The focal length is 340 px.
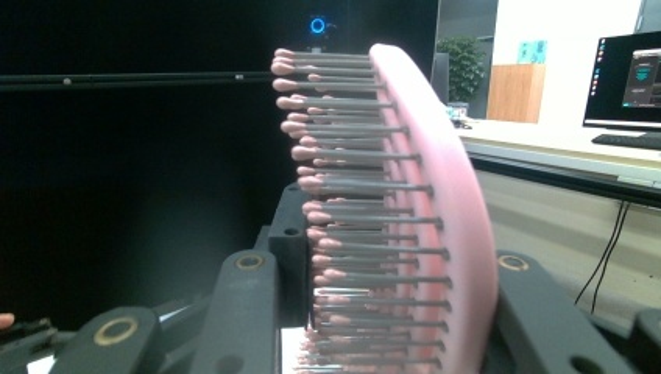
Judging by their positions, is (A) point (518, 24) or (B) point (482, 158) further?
(A) point (518, 24)

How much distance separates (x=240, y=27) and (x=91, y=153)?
0.69 metres

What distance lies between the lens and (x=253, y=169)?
1448 millimetres

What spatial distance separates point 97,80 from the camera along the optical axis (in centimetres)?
105.2

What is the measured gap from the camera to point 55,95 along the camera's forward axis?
3.273 ft

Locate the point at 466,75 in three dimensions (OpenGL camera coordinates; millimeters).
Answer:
(1757, 1419, -4327)

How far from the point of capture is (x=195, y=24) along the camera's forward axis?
3.900ft

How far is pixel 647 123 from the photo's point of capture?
128.6 cm

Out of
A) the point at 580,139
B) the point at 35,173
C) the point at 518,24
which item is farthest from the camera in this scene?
the point at 518,24

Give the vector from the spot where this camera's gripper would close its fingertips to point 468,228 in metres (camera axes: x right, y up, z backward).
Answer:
(0.015, -0.001, 0.055)

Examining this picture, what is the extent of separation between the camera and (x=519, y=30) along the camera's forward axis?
12.894ft

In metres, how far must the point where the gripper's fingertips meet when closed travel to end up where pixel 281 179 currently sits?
1.45

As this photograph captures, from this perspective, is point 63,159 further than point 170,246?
No

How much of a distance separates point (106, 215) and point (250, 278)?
1317 millimetres

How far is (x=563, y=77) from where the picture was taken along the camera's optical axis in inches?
145.22

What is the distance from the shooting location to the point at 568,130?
1.54 m

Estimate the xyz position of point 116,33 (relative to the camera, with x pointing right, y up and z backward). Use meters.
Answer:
(-0.673, 0.481, -1.057)

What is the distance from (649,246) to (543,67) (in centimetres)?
340.2

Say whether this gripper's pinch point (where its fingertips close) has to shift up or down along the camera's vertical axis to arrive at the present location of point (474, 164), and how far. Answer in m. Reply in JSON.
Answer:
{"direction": "up", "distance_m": 0.078}

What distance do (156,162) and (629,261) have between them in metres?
1.66

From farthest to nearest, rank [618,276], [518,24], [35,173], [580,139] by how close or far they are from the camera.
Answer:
[518,24] → [580,139] → [618,276] → [35,173]

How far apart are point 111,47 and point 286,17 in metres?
0.65

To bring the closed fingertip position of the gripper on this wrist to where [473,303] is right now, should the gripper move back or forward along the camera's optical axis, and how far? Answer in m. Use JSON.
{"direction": "back", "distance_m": 0.053}

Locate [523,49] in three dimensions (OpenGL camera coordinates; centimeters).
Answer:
(226.3, 160.8, -394.1)

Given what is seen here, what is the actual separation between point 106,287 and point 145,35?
0.89m

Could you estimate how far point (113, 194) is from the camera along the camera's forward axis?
114.7 cm
